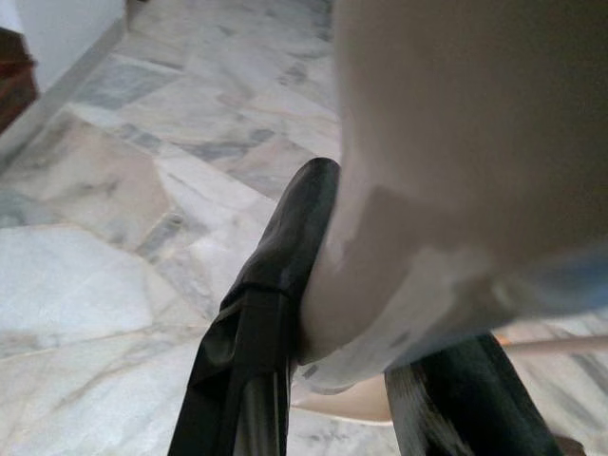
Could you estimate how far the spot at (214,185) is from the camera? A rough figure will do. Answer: 114 cm
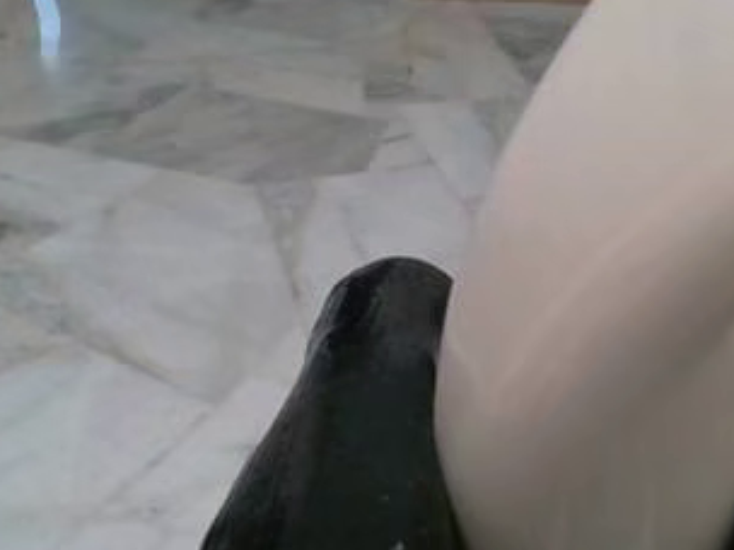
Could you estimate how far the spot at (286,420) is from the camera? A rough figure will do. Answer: 7 cm
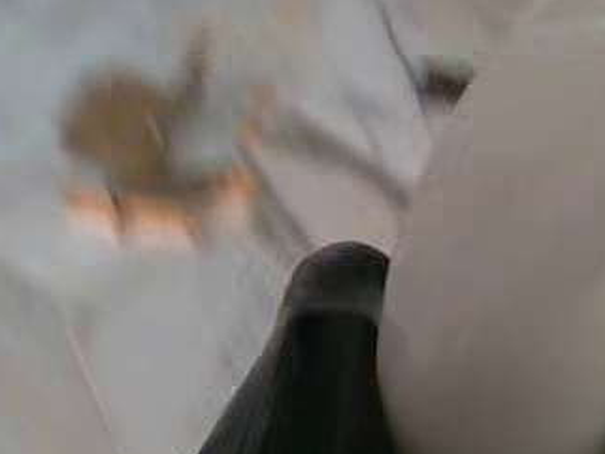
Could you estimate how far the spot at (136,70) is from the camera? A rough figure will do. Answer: 107 cm
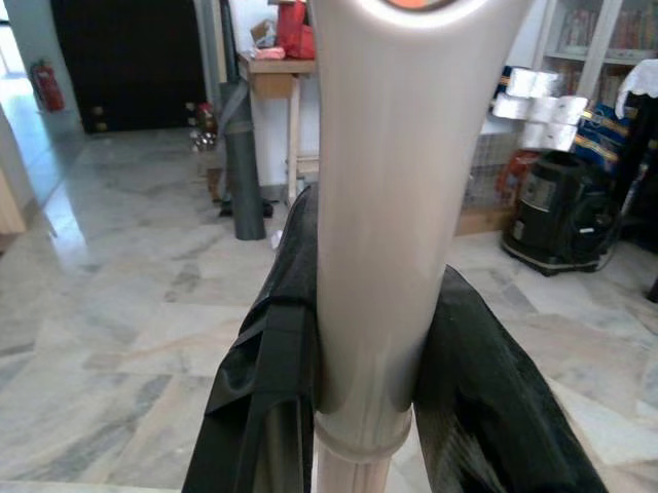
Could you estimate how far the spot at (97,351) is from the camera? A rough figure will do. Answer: 120 cm
